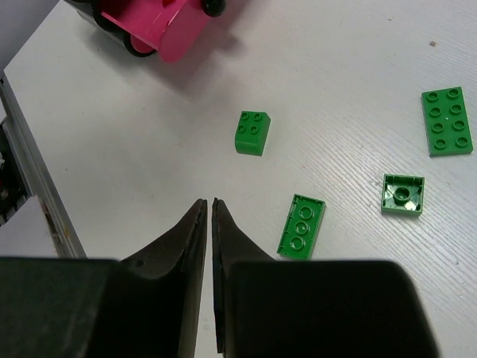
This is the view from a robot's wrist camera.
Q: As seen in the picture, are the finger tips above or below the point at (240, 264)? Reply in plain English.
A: In the picture, the finger tips are above the point at (240, 264).
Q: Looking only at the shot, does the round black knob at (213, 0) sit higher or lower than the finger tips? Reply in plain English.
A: In the shot, the round black knob at (213, 0) appears higher than the finger tips.
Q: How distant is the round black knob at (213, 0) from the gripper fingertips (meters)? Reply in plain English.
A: The Euclidean distance from the gripper fingertips to the round black knob at (213, 0) is 0.307 m.
